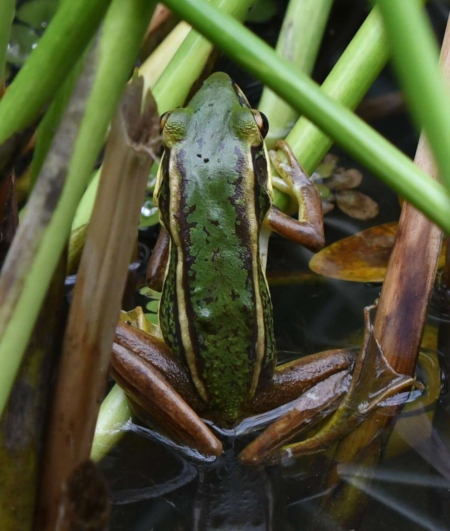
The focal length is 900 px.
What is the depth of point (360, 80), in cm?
14.9
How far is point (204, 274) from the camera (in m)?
0.153
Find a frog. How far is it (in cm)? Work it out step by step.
Pixel: (233, 292)
Endpoints: (201, 85), (260, 462)
Size in pixels = √((260 − 201)² + (462 − 85)²) = 382 px
Real size ≈ 6.6 cm
Depth = focal length × real size ÷ size in pixels = 900 × 6.6 ÷ 382 = 15.5 cm
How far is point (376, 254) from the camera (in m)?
0.190
